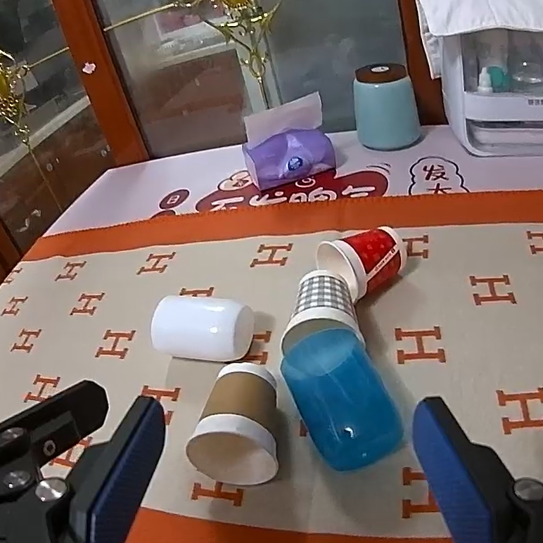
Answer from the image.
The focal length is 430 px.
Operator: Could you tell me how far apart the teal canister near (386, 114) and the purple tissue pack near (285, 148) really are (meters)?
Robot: ~0.181 meters
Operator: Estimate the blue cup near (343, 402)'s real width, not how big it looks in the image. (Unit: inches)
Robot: About 2.7 inches.
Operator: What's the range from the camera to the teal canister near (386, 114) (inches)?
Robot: 26.1 inches from the camera.
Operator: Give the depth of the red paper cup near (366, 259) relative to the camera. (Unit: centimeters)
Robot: It's roughly 42.3 centimeters from the lens.
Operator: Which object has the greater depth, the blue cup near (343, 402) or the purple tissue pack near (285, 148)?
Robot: The purple tissue pack is the more distant one.
